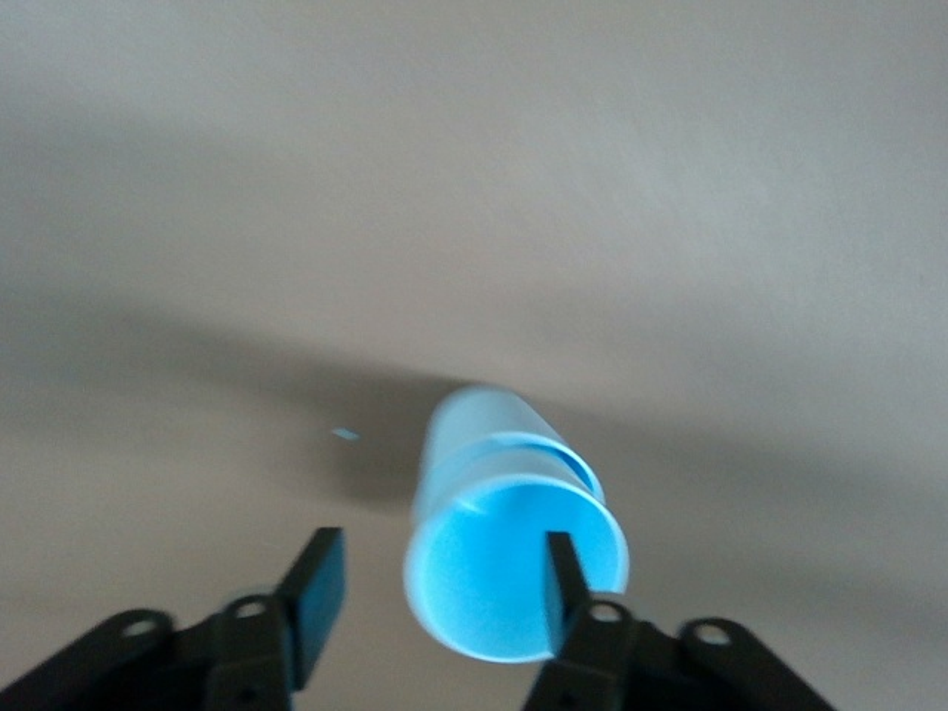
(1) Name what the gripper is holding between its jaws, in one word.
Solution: Nothing
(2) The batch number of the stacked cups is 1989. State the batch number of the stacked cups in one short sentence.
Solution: The batch number of the cups is 1989.
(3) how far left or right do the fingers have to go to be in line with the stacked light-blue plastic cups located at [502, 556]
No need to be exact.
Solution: That's 20 mm right.
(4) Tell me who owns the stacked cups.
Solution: Can't tell from the photo.
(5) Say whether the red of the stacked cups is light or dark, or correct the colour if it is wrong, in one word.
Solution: Blue
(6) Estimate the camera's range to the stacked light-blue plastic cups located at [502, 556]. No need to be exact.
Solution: Around 223 mm.
